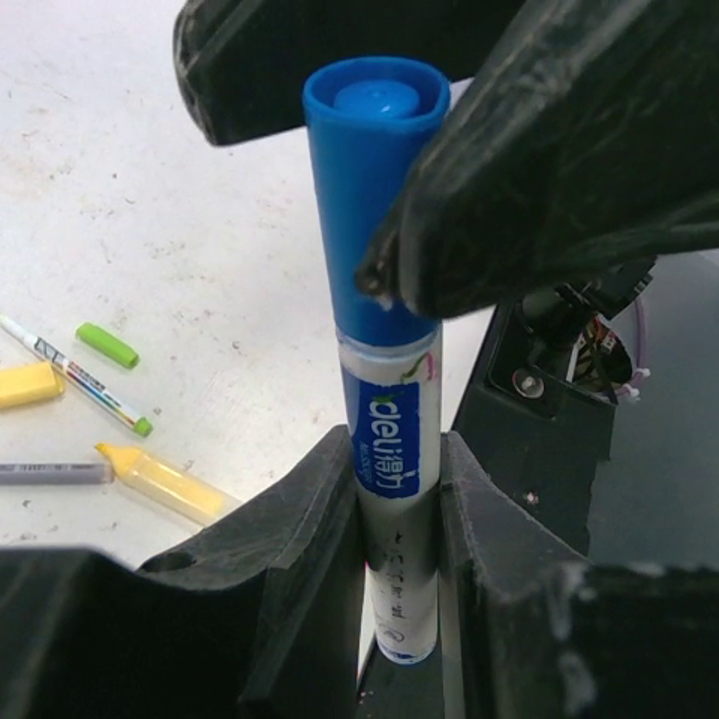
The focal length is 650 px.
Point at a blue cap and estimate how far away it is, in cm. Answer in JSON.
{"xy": [375, 98], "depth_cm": 6.7}
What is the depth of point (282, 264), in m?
0.544
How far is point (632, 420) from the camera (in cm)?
60.3
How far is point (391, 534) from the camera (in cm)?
11.1
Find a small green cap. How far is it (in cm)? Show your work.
Pixel: (92, 333)
Opposite edges: (80, 327), (137, 363)
Size in pixels = sqrt((137 - 80)**2 + (363 - 327)**2) = 67 px
Actual size ~ 4.5 cm
Distance = focal length * actual size / size in pixels = 650 * 4.5 / 67 = 43.7 cm
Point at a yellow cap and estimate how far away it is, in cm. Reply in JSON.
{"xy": [17, 385], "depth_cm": 39.4}
